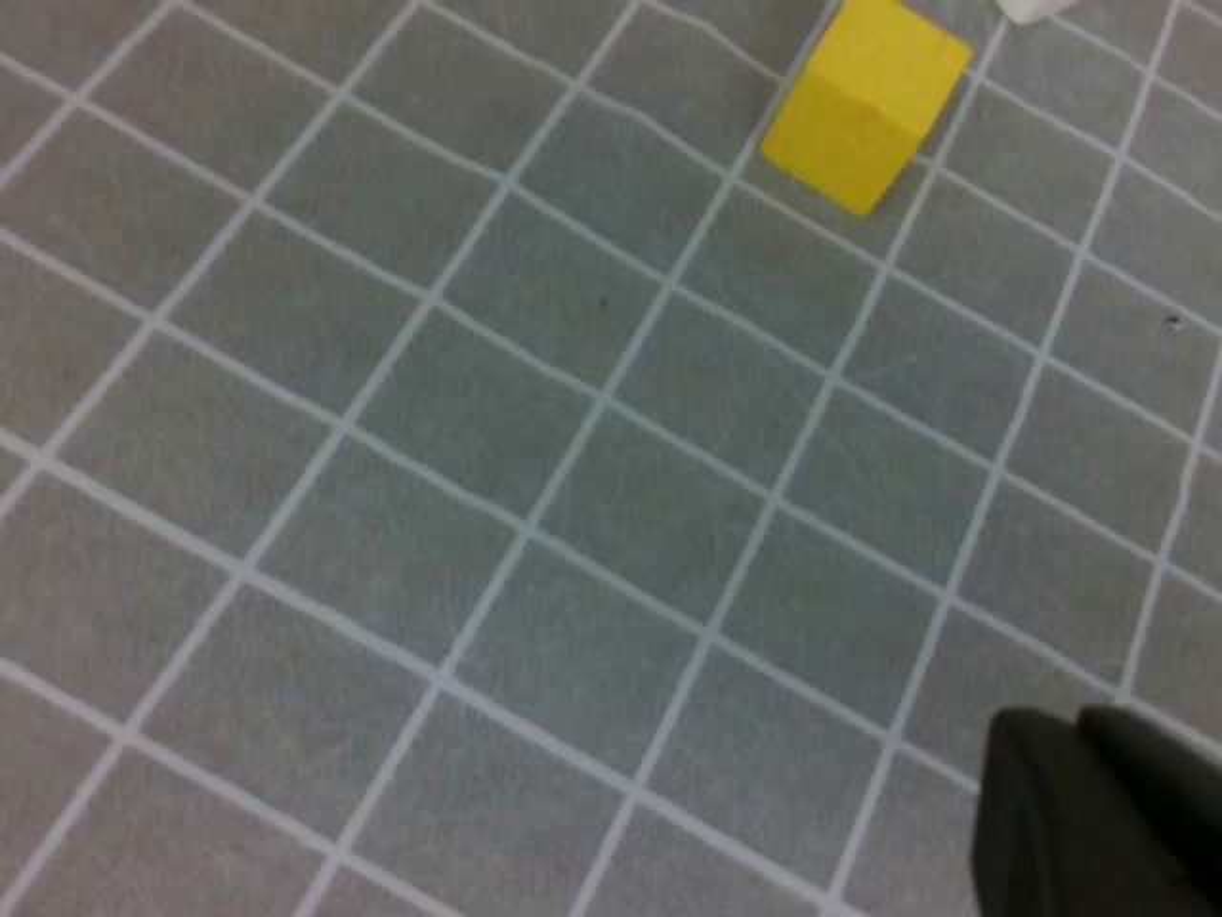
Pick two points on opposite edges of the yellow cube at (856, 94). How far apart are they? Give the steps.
True size: about 3.5 cm
Endpoints: (806, 63), (923, 136)
Apparent size = sqrt((923 - 806)^2 + (136 - 63)^2) = 138 px
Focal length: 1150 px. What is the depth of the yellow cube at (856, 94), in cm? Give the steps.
Depth = focal length * true size / apparent size = 1150 * 3.5 / 138 = 29.2 cm
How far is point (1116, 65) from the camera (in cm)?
37.0
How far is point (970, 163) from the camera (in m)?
0.341
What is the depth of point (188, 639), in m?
0.243
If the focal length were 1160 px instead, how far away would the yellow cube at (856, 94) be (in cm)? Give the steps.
Depth = focal length * true size / apparent size = 1160 * 3.5 / 138 = 29.4 cm
